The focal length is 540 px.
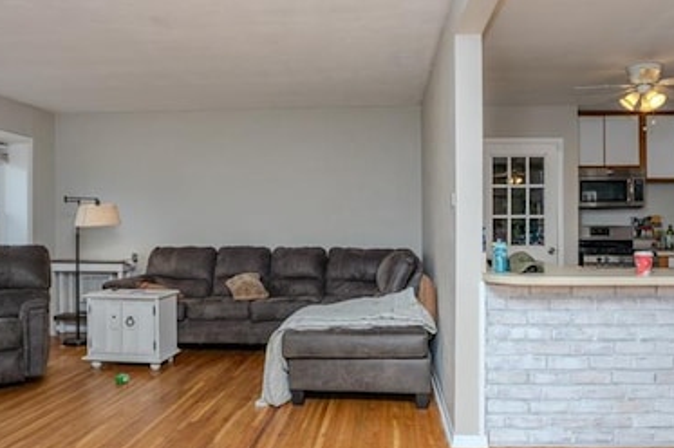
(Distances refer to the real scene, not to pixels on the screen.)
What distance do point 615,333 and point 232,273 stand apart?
3.82m

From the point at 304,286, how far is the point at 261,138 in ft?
5.84

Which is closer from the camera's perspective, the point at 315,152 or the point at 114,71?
the point at 114,71

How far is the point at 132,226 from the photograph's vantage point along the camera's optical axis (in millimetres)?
6337

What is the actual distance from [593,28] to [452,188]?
1492mm

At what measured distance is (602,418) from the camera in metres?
2.87

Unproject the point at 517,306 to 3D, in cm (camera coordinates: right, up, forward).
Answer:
(98, -45, 291)

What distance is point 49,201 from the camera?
20.5ft

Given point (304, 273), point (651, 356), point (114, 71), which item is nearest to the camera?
point (651, 356)

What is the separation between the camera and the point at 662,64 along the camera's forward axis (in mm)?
4214

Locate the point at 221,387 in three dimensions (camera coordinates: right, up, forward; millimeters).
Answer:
(-872, -1240, 4097)

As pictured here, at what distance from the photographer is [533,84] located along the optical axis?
4.80m

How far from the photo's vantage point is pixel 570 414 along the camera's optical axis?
9.44 ft

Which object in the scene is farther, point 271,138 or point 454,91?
point 271,138

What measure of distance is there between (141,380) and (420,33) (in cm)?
336

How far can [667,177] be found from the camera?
218 inches

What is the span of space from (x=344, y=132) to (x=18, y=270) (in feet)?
11.1

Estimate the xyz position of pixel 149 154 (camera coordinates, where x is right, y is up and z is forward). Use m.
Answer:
(-2.15, 0.79, 6.29)

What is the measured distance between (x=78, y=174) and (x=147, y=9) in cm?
365

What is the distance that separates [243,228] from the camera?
6.16 meters

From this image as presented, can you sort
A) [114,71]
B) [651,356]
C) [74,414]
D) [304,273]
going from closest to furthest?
[651,356] < [74,414] < [114,71] < [304,273]

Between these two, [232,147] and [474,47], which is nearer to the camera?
[474,47]

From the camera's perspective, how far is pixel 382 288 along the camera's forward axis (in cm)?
483
